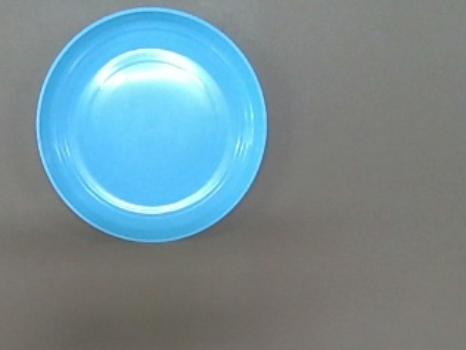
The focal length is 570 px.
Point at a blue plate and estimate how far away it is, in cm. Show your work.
Pixel: (152, 123)
Edge pixels: (151, 8), (151, 241)
Apparent size = 241 - 8 = 233 px
True size ≈ 19.6 cm
Distance from the camera = focal length * true size / apparent size = 570 * 19.6 / 233 = 47.9 cm
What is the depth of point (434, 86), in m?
0.505
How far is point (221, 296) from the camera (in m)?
0.552
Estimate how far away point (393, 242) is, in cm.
54.2
